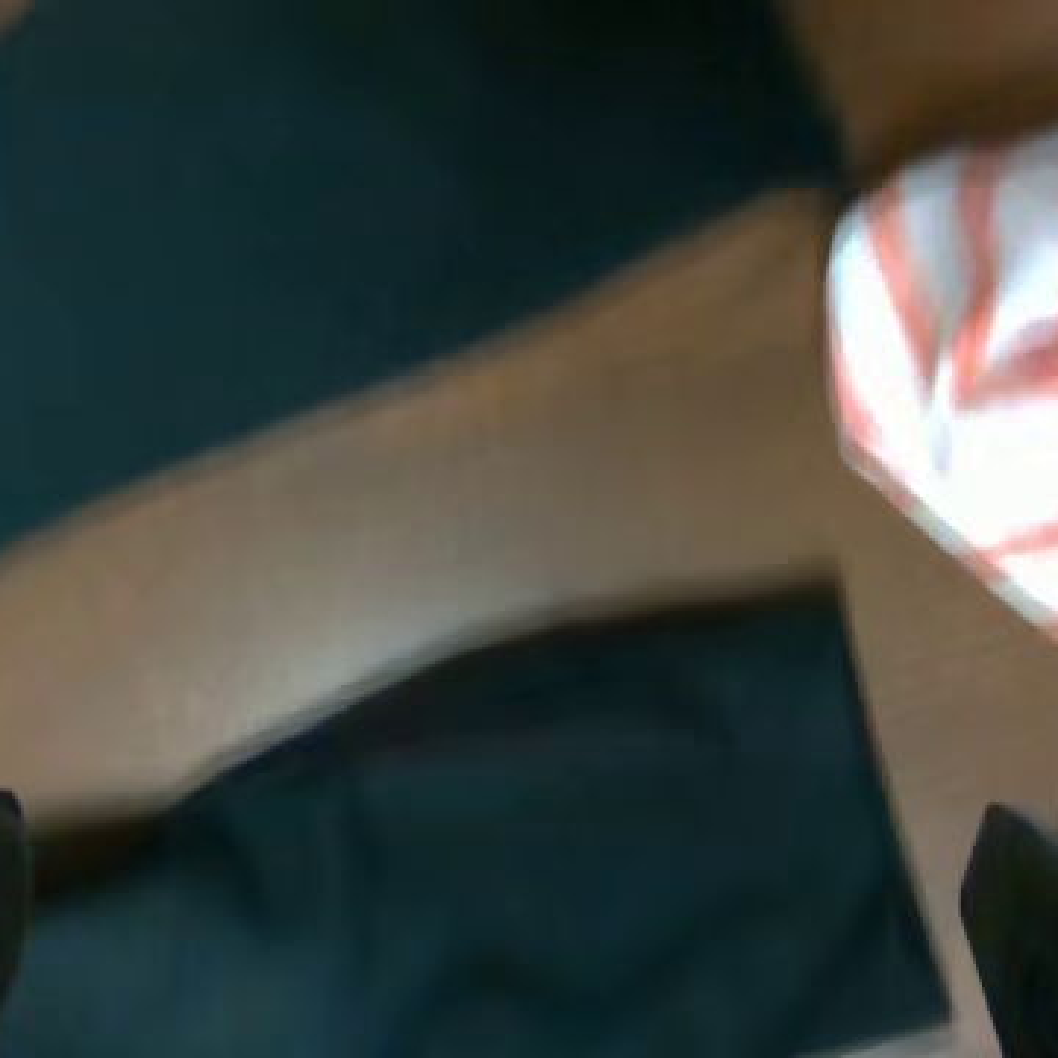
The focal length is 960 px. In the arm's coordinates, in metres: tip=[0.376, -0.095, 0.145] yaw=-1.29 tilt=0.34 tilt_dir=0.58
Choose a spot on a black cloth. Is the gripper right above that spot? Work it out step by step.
Black cloth: at (216, 204)
Going straight down, the gripper lands at: (560, 596)
Gap right in the picture ≈ -0.089 m
Gap up in the picture ≈ 0.100 m
Picture right, in the arm's axes = (cos(yaw), sin(yaw)) = (cos(-1.29), sin(-1.29)) = (0.277, -0.961)
Picture up, in the arm's axes = (-sin(yaw), cos(yaw)) = (0.961, 0.277)
Move = gap right * picture right + gap up * picture up = -0.089 * (0.277, -0.961) + 0.100 * (0.961, 0.277) = (0.071, 0.113) m
New position = tip + move = (0.376, -0.095) + (0.071, 0.113) = (0.447, 0.018) m
Length of the move = sqrt(0.071^2 + 0.113^2) = 0.133 m
Lined up (within 0.02 m)? 0.133 >= 0.02, so no
